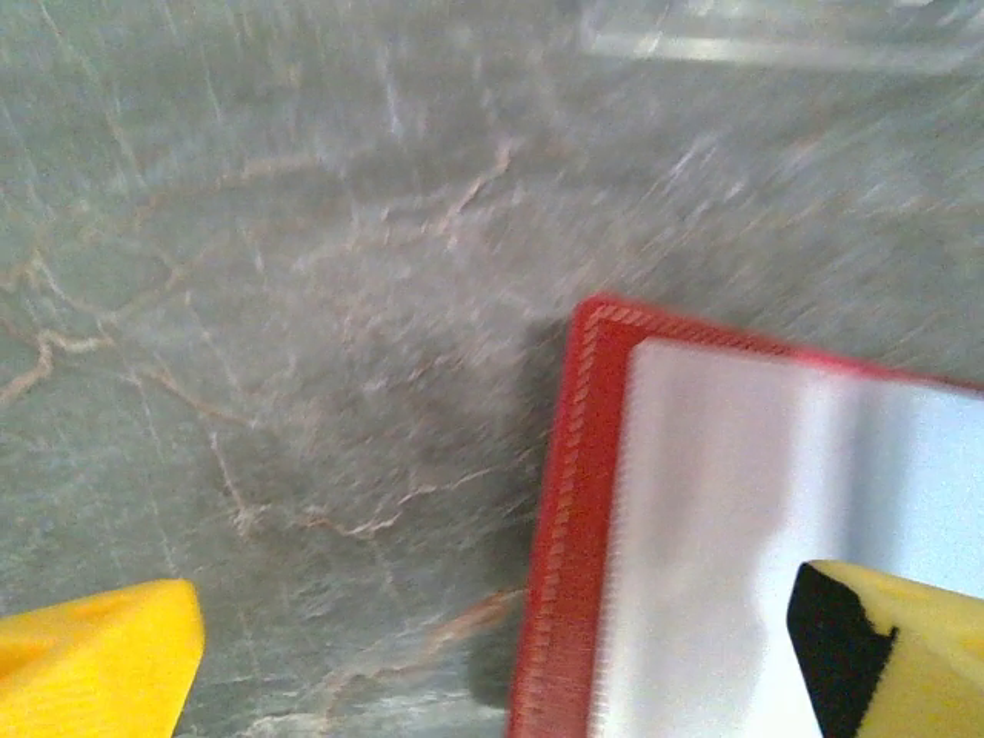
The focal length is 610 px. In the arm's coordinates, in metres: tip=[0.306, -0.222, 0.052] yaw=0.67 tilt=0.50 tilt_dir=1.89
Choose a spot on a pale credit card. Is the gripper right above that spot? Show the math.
Pale credit card: pixel (723, 525)
Where the gripper would land: (459, 529)
Error right in the image ≈ 0.055 m
Error up in the image ≈ 0.001 m
Image right, in the arm's axes = (cos(yaw), sin(yaw)) = (cos(0.67), sin(0.67)) = (0.784, 0.621)
Image up, in the arm's axes = (-sin(yaw), cos(yaw)) = (-0.621, 0.784)
Move = error right · image right + error up · image up = 0.055 · (0.784, 0.621) + 0.001 · (-0.621, 0.784) = (0.042, 0.035) m
Goal = tip + move = (0.306, -0.222) + (0.042, 0.035) = (0.348, -0.187) m
Length of the move = √(0.042² + 0.035²) = 0.055 m
Lined up (within 0.02 m)? 0.055 ≥ 0.02, so no
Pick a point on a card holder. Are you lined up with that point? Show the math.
Card holder: pixel (568, 509)
Where the gripper would land: (459, 529)
Error right in the image ≈ 0.019 m
Error up in the image ≈ 0.008 m
Image right, in the arm's axes = (cos(yaw), sin(yaw)) = (cos(0.67), sin(0.67)) = (0.784, 0.621)
Image up, in the arm's axes = (-sin(yaw), cos(yaw)) = (-0.621, 0.784)
Move = error right · image right + error up · image up = 0.019 · (0.784, 0.621) + 0.008 · (-0.621, 0.784) = (0.010, 0.018) m
Goal = tip + move = (0.306, -0.222) + (0.010, 0.018) = (0.316, -0.204) m
Length of the move = √(0.010² + 0.018²) = 0.021 m
Lined up (within 0.02 m)? 0.021 ≥ 0.02, so no
